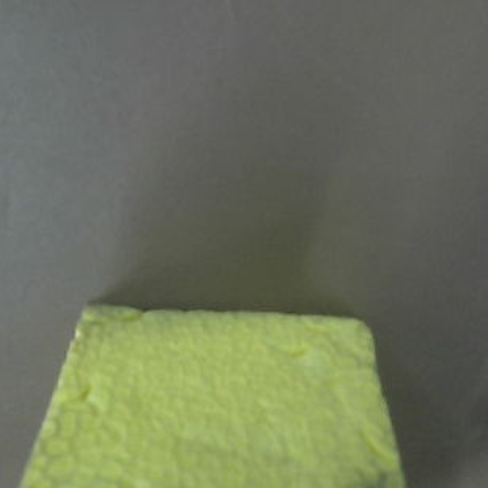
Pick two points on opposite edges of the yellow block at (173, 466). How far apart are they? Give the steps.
Real size ≈ 5.9 cm
Edge pixels: (27, 466), (402, 466)
Apparent size = 402 − 27 = 375 px
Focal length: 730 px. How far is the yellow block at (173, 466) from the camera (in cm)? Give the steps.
Distance = focal length × real size ÷ apparent size = 730 × 5.9 ÷ 375 = 11.5 cm
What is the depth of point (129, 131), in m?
0.136
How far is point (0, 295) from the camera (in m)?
0.156
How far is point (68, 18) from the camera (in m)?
0.127
